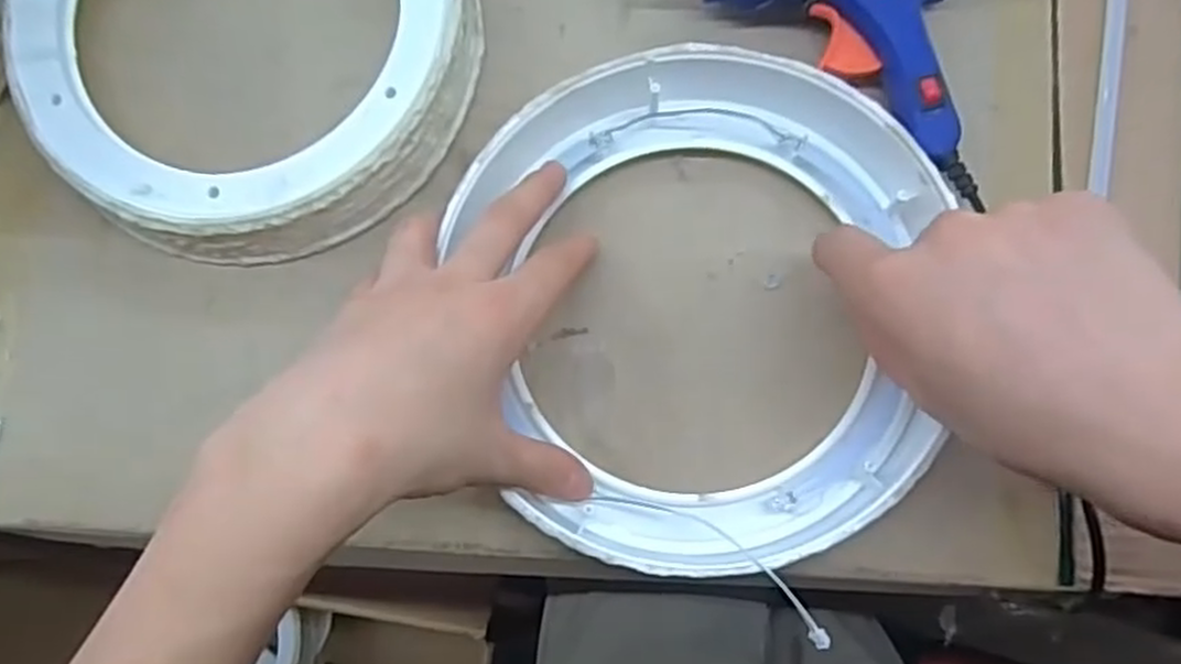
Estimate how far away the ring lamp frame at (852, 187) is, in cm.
34.9
